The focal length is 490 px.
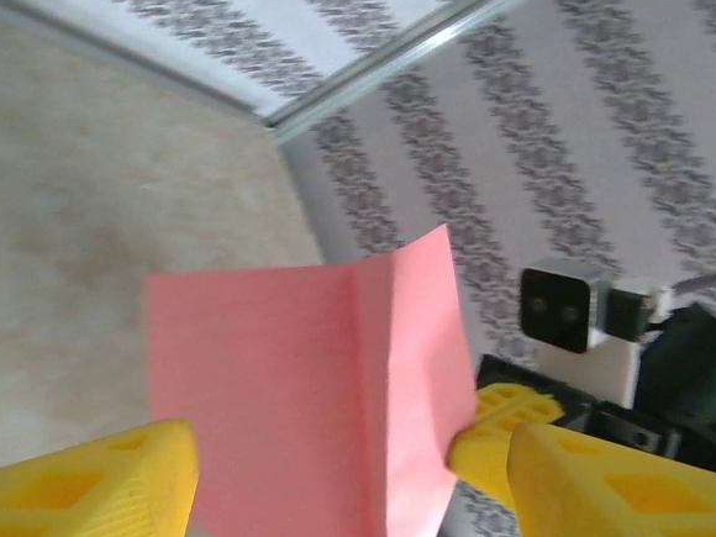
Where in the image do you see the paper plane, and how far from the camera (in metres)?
(320, 400), 0.189 metres

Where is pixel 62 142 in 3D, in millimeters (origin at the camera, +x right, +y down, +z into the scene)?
(-236, -101, 380)

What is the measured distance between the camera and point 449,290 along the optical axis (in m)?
0.179

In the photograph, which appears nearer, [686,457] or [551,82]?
[686,457]

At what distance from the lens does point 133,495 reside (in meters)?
0.068

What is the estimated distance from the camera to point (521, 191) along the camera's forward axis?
70.1 centimetres

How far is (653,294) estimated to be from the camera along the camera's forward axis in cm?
23.9

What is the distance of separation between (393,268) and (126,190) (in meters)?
0.348

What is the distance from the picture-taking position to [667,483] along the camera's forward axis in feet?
0.233

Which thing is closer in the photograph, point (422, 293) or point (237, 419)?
point (422, 293)

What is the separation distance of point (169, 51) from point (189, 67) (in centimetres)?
4.1

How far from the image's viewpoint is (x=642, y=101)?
640 mm

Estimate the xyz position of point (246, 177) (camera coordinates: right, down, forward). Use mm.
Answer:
(-145, -118, 626)

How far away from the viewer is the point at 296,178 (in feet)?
2.715

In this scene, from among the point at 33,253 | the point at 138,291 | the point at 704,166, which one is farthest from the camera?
the point at 704,166

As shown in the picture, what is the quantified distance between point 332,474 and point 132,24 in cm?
50.1

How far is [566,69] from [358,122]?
1.021ft

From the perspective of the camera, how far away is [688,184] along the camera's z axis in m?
0.625
